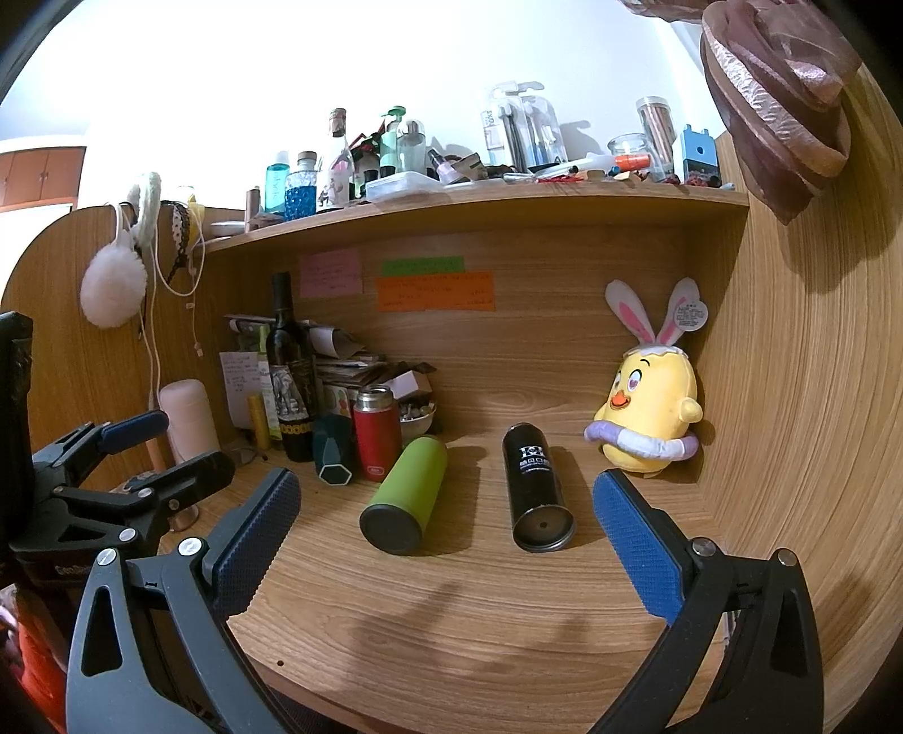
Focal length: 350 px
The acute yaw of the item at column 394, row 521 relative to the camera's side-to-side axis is 82 degrees.
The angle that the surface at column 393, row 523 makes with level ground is 87 degrees.
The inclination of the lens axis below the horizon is 14 degrees.
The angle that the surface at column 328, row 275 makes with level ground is 89 degrees.
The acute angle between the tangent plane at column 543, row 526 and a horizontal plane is 88 degrees.
